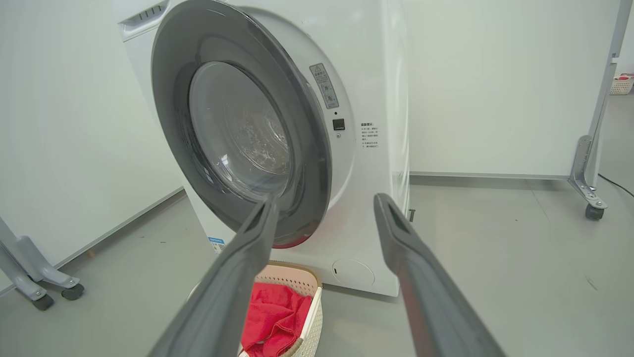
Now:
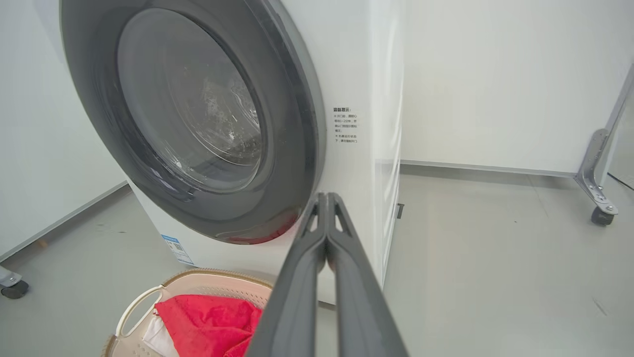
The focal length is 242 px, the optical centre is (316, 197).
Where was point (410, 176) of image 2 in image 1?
[418, 186]
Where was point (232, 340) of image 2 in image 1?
[279, 314]
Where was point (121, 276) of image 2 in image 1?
[168, 277]
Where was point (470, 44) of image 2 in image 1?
[462, 71]
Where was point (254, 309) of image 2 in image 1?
[293, 293]
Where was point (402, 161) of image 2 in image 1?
[410, 172]
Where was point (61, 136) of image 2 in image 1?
[111, 160]
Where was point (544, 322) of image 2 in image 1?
[543, 298]
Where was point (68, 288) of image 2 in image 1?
[121, 289]
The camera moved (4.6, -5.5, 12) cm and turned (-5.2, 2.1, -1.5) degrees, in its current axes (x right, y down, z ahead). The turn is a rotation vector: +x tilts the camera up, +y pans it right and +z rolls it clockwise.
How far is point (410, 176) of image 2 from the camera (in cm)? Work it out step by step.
Match in image 1: (418, 186)
Lens distortion: small
Corrected for the turn = (418, 186) rotated by (5.2, -2.1, 1.5) degrees = (409, 167)
Shift in y = 167 - 176 = -9 px, too small to triangulate
Depth ≈ 105.1 cm
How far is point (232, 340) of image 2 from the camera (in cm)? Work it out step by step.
Match in image 1: (279, 314)
Lens distortion: small
Corrected for the turn = (279, 314) rotated by (5.2, -2.1, 1.5) degrees = (269, 288)
Shift in y = 288 - 340 = -52 px
Pixels from centre = 288 - 197 = 91 px
Depth = (focal length × move down - pixels from centre × move ahead) / shift = (242 × (-5.5) - 91 × 12) / (-52) = (-1331 - 1092) / (-52) = -2423 / (-52) = 46.6 cm
